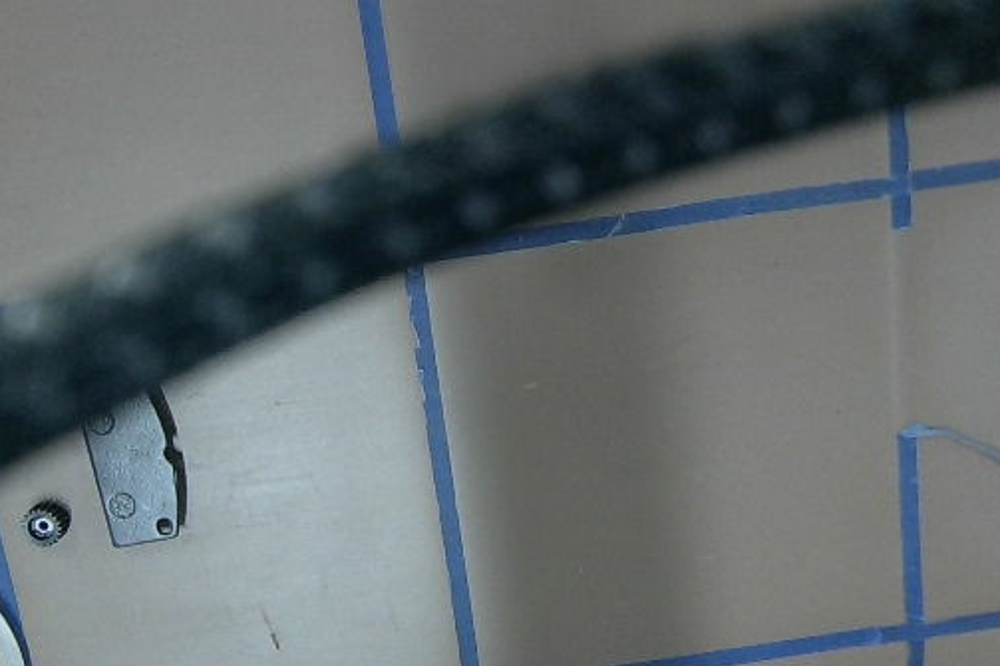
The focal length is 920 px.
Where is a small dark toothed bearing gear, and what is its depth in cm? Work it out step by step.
Position in the image: (46, 521)
Edges: (30, 539), (64, 506)
Span in the image = sqrt((64 - 30)^2 + (539 - 506)^2) = 47 px
Actual span ≈ 2.4 cm
Depth = focal length * actual span / span in the image = 920 * 2.4 / 47 = 47.0 cm
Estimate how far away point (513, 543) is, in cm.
49.0
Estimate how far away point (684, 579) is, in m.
0.49
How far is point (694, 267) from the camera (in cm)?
46.0
